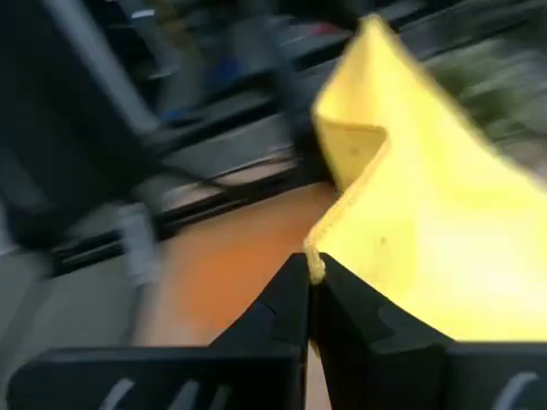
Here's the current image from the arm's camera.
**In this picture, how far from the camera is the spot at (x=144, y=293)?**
69.5 cm.

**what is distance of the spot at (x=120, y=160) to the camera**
70.1 cm.

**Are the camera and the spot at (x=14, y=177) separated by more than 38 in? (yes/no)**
No.

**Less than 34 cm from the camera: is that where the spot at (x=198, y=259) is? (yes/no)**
No.

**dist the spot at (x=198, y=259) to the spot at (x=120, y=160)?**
24.0 cm.

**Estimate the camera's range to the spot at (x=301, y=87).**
64.9 cm.

